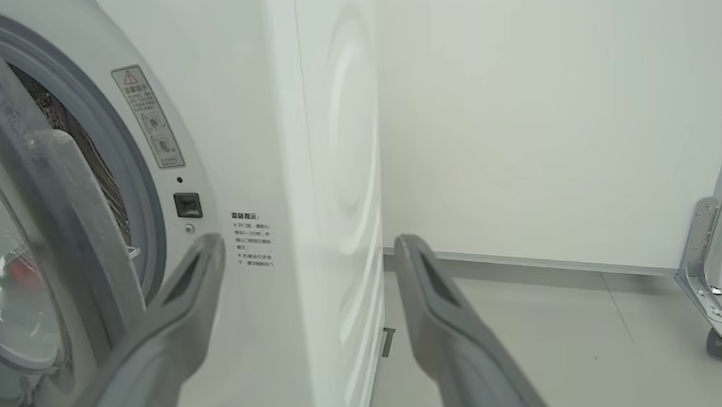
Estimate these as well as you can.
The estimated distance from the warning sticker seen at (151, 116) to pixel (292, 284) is 16.0 cm.
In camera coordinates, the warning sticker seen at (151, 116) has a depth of 30.0 cm.
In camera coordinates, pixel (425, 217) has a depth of 92.1 cm.
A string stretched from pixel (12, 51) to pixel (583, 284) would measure 105.0 cm.
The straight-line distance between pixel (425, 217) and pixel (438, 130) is 18.0 cm.
